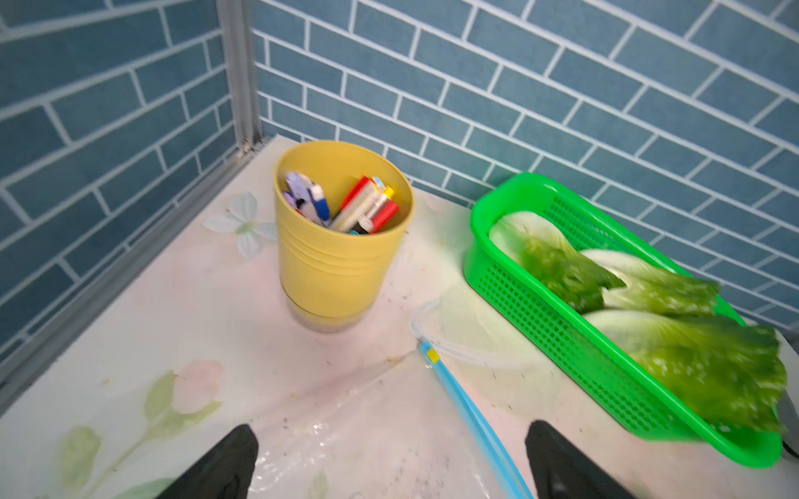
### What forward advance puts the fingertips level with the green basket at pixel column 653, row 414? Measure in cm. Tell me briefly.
The green basket: 14.1 cm.

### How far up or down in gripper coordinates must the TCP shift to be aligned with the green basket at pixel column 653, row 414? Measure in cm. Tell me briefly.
Shift 18.3 cm down.

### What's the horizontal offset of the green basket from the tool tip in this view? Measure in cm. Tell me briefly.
28.7 cm right, approximately.

